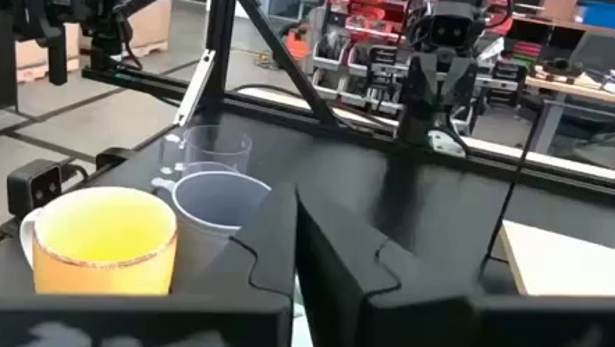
How far forward along the gripper's axis does the orange mug sit relative to the gripper's fingertips?
A: 357 mm
B: 166 mm
C: 243 mm
B
how much to nudge the hand left or right for the orange mug
A: 115 mm to the right
B: 115 mm to the left
B
Going by the picture from the wrist, should the gripper shift up or shift down to point at the orange mug?
A: down
B: up
A
